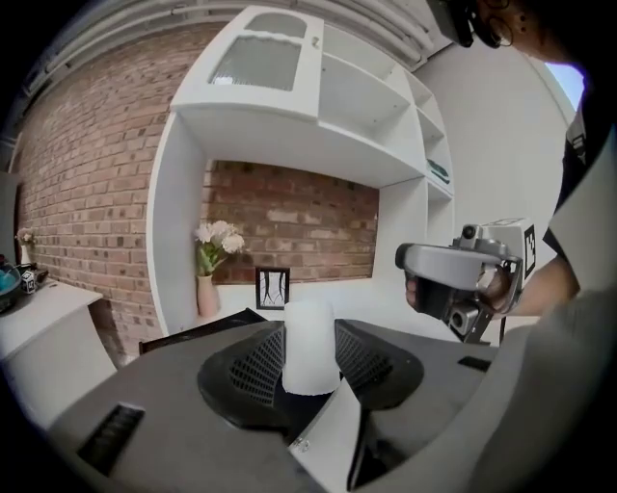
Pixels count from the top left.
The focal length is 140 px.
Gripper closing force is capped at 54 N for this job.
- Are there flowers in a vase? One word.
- Yes
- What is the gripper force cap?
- The gripper force is capped at 54 N.
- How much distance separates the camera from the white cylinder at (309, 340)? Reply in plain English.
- The camera is separated from the white cylinder at (309, 340) by 8.6 centimeters.
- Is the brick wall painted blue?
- No, the bricks are reddish-brown.
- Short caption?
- Gripper view of white shelving against brick
